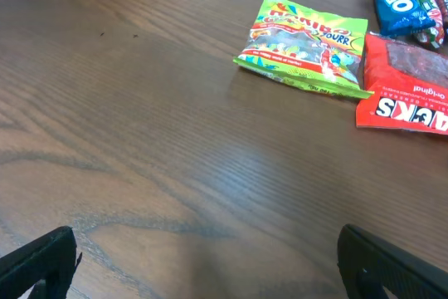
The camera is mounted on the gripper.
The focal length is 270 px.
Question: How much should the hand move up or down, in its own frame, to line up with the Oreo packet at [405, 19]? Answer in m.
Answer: up: 0.080

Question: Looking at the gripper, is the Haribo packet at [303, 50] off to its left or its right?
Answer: right

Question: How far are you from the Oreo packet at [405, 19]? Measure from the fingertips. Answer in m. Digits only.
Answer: 0.421

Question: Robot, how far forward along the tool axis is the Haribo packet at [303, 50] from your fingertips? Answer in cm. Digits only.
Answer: 24.0

